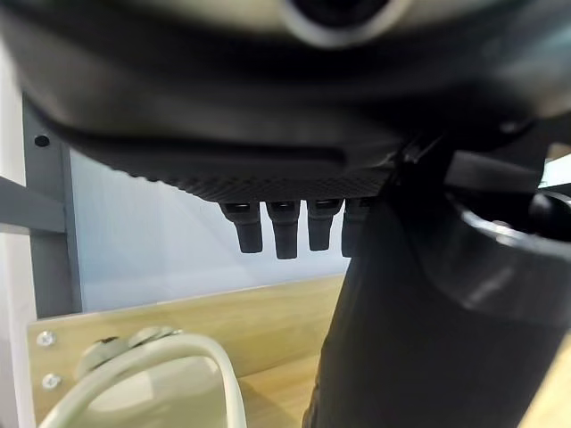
Q: Pixel x=207, y=157 — depth in mm? Number only.
A: 62
Q: Does pixel x=277, y=157 fall at a range of less than 100 mm from the camera? (Y/N)
A: Y
Q: Does pixel x=558, y=135 fall at a range of less than 90 mm from the camera? (Y/N)
A: Y
Q: From this vantage point, how far off is pixel x=239, y=158 in mm? Number only.
A: 63
